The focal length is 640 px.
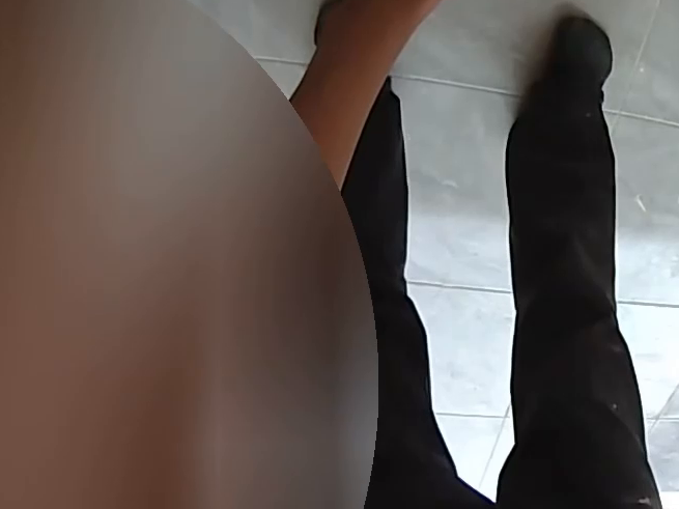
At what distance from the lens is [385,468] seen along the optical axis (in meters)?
0.588

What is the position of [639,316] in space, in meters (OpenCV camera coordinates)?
(0.629, 0.136, 1.236)

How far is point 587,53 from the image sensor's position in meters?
0.807

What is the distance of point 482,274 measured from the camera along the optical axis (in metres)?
1.154

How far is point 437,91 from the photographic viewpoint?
0.933 meters

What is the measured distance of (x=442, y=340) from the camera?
1.303 m

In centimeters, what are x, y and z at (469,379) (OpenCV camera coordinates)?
(27.5, 27.2, 135.0)

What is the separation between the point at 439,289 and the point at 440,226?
175 millimetres

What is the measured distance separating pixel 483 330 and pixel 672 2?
738mm

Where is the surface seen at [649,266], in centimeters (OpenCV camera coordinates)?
(58.4, 2.6, 110.3)

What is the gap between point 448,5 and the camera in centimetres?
84.8

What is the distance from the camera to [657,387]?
1351mm

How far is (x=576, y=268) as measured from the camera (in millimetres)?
656

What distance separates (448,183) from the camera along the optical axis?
102.1 cm
